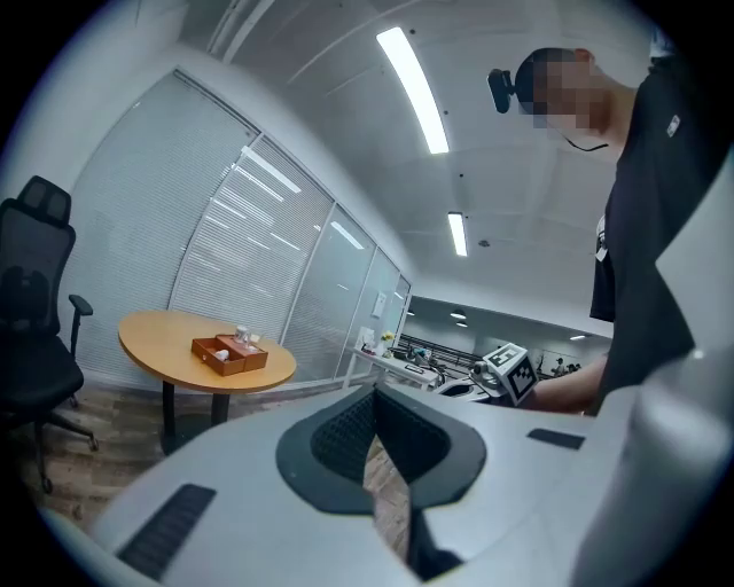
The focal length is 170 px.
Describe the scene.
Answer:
A wide fisheye view shows an office-like room with glass partitions, blinds and long ceiling lights. On the left are a black office chair and a round wooden table holding a divided box of small items. On the right, a person in a dark shirt wearing a head-mounted device stands near a cube with black-and-white markers.
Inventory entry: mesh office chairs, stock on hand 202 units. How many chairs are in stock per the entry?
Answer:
202 units
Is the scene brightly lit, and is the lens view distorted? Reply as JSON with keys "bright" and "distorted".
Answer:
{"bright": true, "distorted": true}
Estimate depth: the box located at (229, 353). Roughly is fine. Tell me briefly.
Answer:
Somewhere near 0.6m.
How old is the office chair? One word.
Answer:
Unknown
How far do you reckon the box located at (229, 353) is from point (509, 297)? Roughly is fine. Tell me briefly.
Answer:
Around 4.6m.
